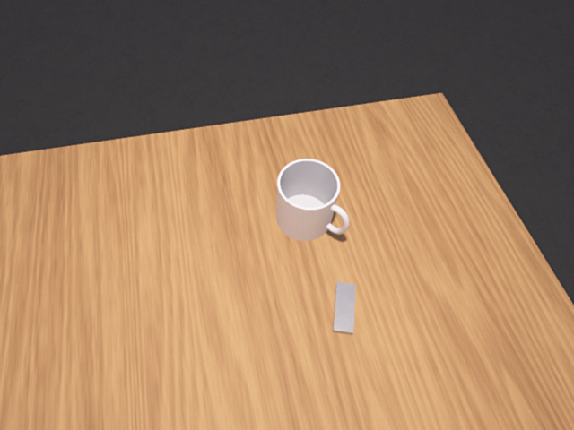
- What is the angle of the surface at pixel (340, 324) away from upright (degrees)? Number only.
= 90
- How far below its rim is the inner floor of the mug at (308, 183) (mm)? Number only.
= 93
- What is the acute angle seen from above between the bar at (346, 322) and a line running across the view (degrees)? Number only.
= 82
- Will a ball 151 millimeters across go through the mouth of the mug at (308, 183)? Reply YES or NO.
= NO
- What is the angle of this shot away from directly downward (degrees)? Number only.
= 32
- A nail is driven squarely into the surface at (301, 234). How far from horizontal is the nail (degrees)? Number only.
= 0
